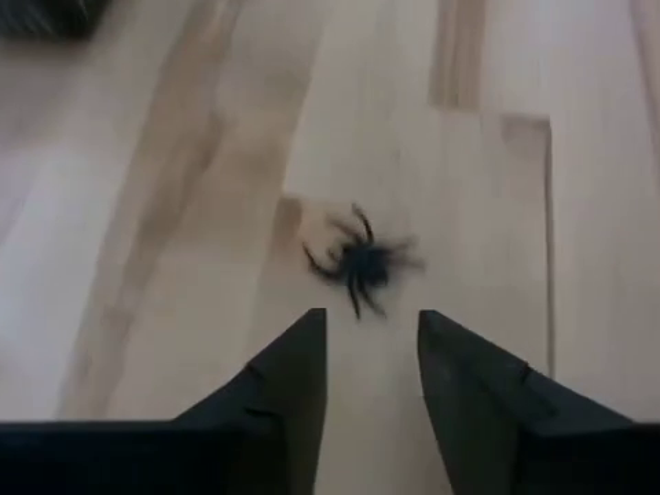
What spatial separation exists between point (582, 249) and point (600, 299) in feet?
0.05

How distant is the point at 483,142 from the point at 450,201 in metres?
0.03

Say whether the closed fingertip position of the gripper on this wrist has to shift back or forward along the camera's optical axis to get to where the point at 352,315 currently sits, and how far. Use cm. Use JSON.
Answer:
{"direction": "forward", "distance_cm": 2.1}

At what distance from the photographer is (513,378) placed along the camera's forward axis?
0.07m

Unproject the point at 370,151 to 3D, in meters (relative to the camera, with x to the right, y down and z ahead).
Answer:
(0.014, -0.033, 0.153)

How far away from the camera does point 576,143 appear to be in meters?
0.15

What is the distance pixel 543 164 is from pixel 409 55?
2.58 inches

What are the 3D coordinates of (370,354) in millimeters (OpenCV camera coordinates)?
(11, 30, 125)

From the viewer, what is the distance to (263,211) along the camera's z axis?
146 millimetres

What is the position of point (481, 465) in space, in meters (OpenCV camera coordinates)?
(0.024, 0.035, 0.070)

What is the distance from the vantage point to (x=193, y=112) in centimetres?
16.5

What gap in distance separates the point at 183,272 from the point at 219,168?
0.128ft

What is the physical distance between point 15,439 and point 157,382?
0.10 m

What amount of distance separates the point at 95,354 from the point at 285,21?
0.14m

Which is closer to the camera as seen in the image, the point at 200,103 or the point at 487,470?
the point at 487,470

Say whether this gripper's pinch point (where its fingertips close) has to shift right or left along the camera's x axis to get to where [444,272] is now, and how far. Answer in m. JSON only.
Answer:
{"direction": "right", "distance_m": 0.023}

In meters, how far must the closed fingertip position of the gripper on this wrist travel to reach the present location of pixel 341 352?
0.02

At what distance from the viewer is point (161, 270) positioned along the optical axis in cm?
14.0

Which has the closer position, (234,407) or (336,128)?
(234,407)

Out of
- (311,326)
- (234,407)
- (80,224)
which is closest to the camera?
(234,407)

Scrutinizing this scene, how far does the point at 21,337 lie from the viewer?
13.3 centimetres

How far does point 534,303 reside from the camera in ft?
0.42

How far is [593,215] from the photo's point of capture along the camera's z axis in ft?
0.45

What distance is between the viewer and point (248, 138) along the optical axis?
15.9 centimetres

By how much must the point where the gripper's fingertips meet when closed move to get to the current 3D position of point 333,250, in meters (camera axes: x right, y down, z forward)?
(-0.010, -0.019, 0.029)

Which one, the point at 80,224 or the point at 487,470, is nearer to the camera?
the point at 487,470

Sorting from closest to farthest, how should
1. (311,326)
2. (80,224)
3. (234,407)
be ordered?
(234,407)
(311,326)
(80,224)
